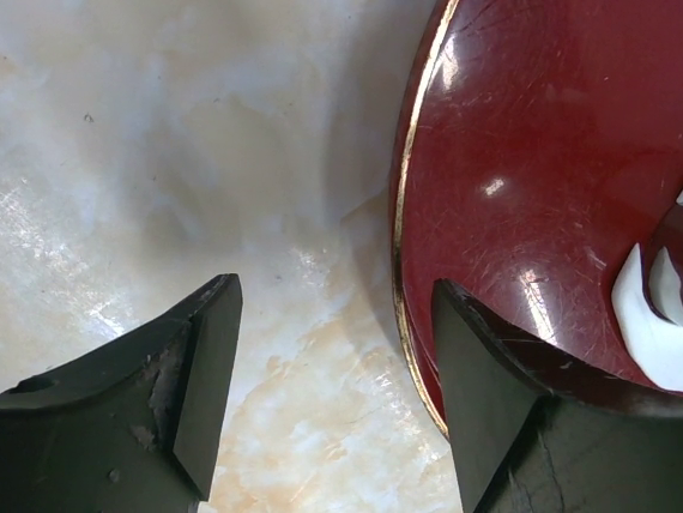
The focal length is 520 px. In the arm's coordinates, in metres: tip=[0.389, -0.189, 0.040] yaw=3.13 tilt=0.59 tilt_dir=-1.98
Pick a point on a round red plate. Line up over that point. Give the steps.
Round red plate: pixel (614, 48)
Where the gripper would land: (314, 262)
Gap right in the image ≈ 0.098 m
Gap up in the image ≈ 0.067 m
Image right, in the arm's axes = (cos(yaw), sin(yaw)) = (cos(3.13), sin(3.13)) = (-1.000, 0.012)
Image up, in the arm's axes = (-sin(yaw), cos(yaw)) = (-0.012, -1.000)
Move = gap right × image right + gap up × image up = 0.098 × (-1.000, 0.012) + 0.067 × (-0.012, -1.000) = (-0.099, -0.066) m
New position = tip + move = (0.389, -0.189) + (-0.099, -0.066) = (0.290, -0.255) m
Distance to move = √((-0.099)² + (-0.066)²) = 0.119 m
Lined up before moving (within 0.02 m)? 0.119 ≥ 0.02, so no
